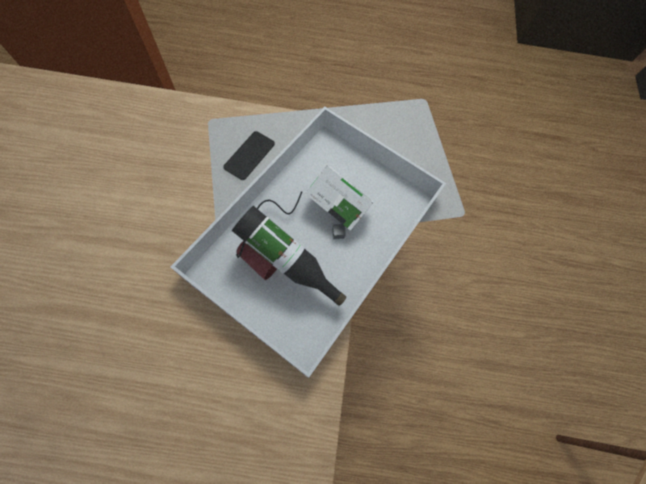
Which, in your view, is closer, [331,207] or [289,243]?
[289,243]

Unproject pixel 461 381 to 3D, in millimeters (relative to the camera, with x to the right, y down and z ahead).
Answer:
(591, 595, 1563)

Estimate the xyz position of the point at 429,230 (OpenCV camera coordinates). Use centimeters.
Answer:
(52.6, -5.8, 181.4)

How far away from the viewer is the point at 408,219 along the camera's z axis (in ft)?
3.30

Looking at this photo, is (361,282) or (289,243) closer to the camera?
(289,243)

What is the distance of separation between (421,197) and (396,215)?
99 millimetres

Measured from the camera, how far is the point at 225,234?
956 mm

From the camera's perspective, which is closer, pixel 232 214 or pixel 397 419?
pixel 232 214

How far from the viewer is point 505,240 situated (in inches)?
71.59

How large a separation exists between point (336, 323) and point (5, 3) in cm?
173.5

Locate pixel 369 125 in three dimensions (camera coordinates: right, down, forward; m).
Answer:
(0.141, -0.356, 1.116)

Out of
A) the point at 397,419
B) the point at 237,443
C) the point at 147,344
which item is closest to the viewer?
the point at 237,443

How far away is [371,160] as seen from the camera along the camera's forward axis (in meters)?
1.07

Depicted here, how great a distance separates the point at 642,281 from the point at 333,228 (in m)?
1.76

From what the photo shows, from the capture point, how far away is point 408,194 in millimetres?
1032

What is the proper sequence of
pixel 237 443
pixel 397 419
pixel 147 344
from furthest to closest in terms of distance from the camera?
pixel 397 419, pixel 147 344, pixel 237 443

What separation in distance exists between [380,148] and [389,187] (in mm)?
110

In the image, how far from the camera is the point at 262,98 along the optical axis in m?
2.05

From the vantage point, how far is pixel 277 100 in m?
2.05

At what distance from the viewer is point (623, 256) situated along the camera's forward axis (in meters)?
1.83

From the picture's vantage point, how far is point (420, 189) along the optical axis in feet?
3.42

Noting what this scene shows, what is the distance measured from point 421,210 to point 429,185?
0.07 meters

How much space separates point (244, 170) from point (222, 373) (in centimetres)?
53.4
